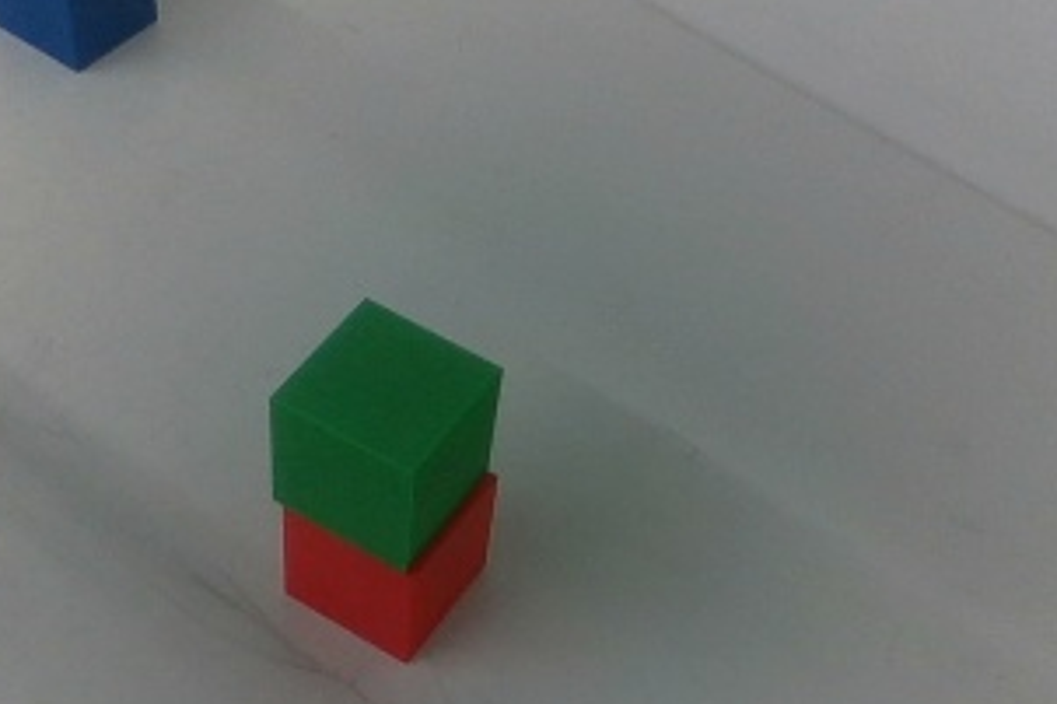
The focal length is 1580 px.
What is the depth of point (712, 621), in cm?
54.4
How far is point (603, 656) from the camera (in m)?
0.530
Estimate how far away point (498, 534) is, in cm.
55.6
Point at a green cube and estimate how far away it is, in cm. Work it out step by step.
Location: (383, 411)
Edges: (328, 526), (435, 333)
Span in pixels = √((435 − 328)² + (526 − 333)²) = 221 px
Real span ≈ 6.6 cm
Distance from the camera = focal length × real span / span in pixels = 1580 × 6.6 / 221 = 47.2 cm
